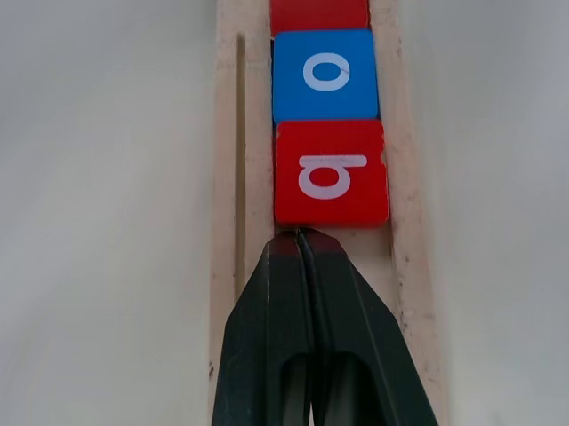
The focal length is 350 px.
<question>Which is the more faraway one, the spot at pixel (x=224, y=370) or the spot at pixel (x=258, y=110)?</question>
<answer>The spot at pixel (x=258, y=110)</answer>
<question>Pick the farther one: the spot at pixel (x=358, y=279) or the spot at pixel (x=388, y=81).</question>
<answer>The spot at pixel (x=388, y=81)</answer>
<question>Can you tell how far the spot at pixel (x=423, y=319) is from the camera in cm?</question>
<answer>About 9.5 centimetres</answer>
